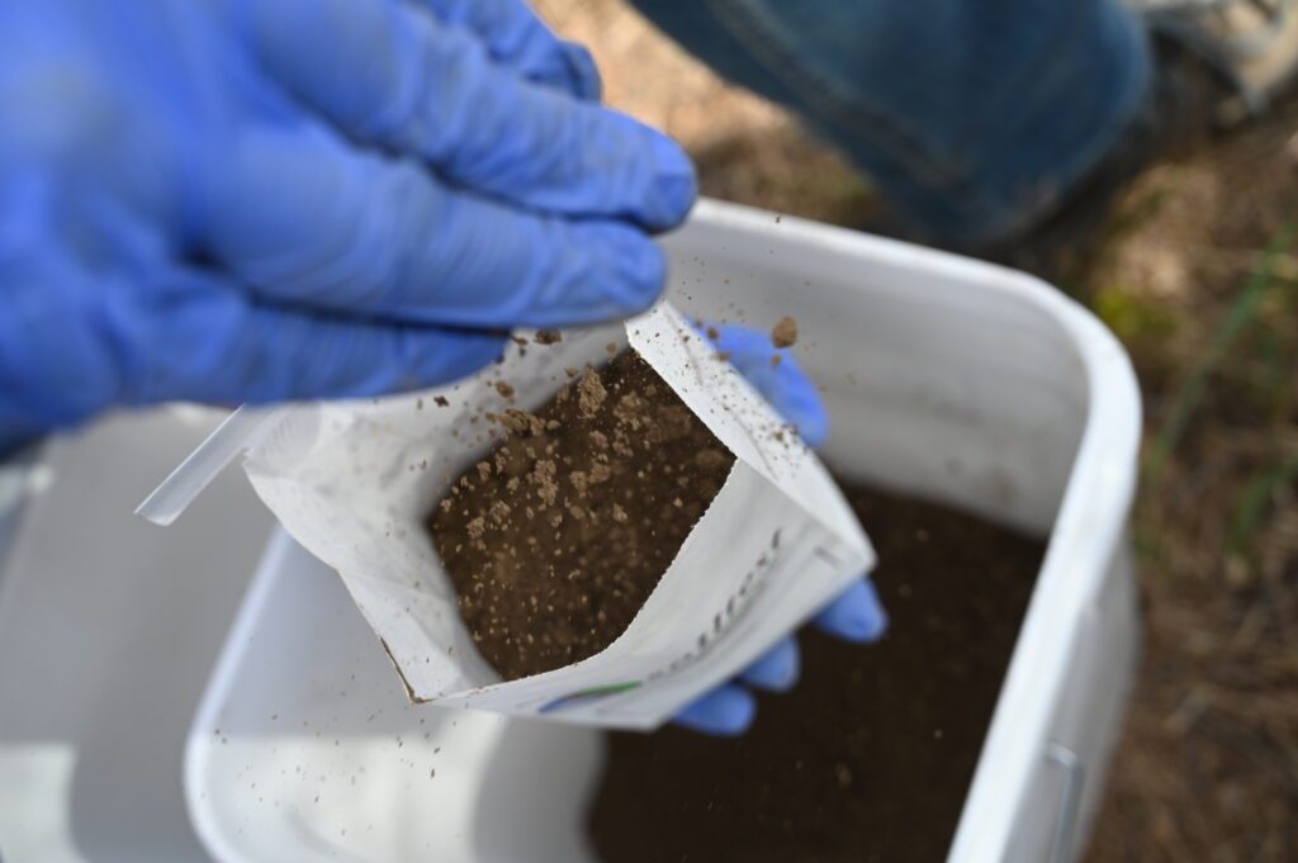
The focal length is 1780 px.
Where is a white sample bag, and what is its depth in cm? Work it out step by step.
Location: (691, 605)
Edges: (260, 496), (872, 563)
Apparent size = sqrt((872 - 260)**2 + (563 - 496)**2) = 616 px
True size ~ 15.0 cm
Depth = focal length * true size / apparent size = 1780 * 15.0 / 616 = 43.3 cm
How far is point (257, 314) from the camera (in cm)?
36.6
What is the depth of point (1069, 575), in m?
0.47
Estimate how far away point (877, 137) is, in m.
0.64
